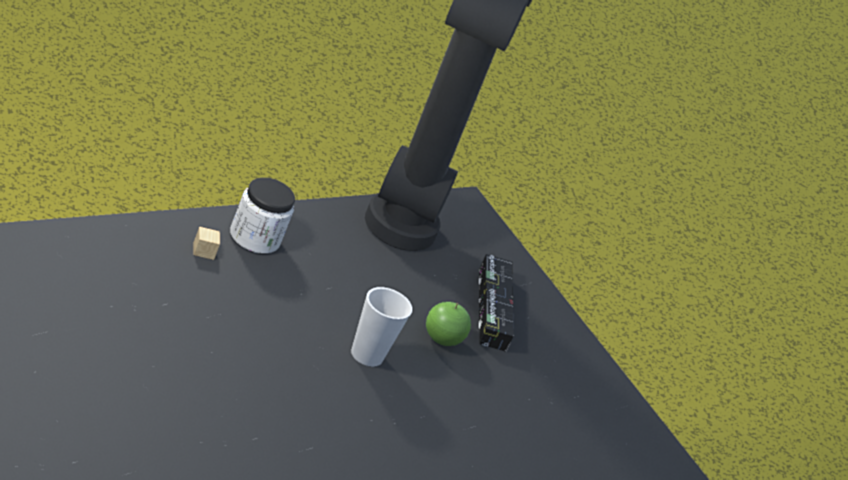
depth from camera for the cube at <206, 243>
(in meters) -> 4.85 m
Let me know the depth of the jar at <263, 215>. (in meters) -> 4.88 m
What's the range from the camera to the box at <496, 303>? (in meters) -> 4.98 m
I'd like to know the distance between the cube at <206, 243> and the jar at <263, 215>. (in meters) -> 0.10 m
When you look at this picture and think about how far things are from the camera, which would you say is nearer, point <486, 300> or point <296, 181>? -> point <486, 300>
what depth is point <494, 381> at
(in meters) -> 4.87 m
For this image, is the cup at <379, 325> less than 7 m away from the camera? -> yes
